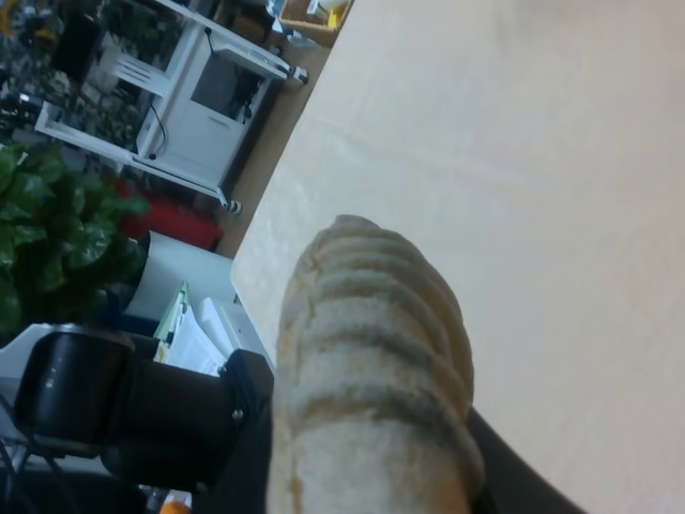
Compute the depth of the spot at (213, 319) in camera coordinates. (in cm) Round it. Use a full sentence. The z-distance from the camera to the spot at (213, 319) is 165 cm.
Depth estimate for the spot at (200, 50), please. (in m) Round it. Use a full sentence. Relative to the camera, the spot at (200, 50) sits at a depth of 3.53 m.
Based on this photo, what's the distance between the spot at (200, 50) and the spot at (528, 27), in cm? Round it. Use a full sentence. The real-world distance between the spot at (200, 50) and the spot at (528, 27) is approximately 334 cm.
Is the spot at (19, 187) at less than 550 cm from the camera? Yes.
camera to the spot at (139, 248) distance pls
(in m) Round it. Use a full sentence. The distance between the lens and the spot at (139, 248) is 3.03 m.
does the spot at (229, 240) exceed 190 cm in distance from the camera Yes.
